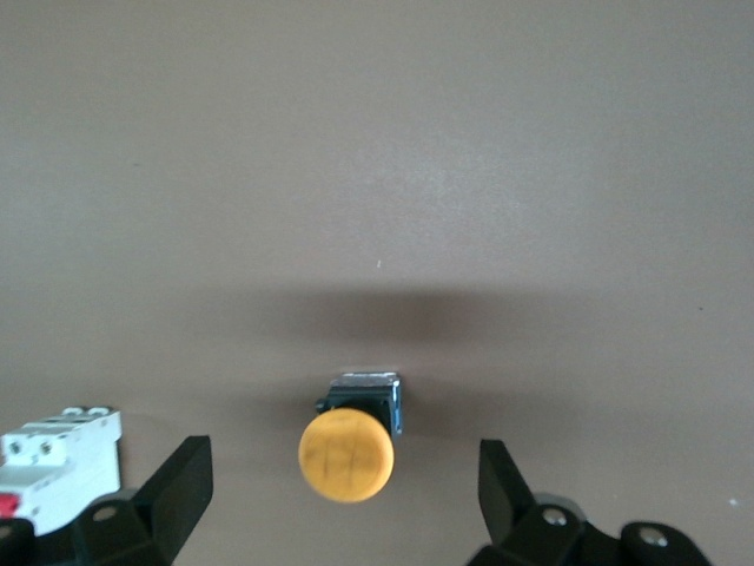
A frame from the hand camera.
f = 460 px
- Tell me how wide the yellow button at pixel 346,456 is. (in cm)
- Approx. 4.0 cm
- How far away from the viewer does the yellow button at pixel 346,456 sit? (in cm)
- Approx. 18.5 cm
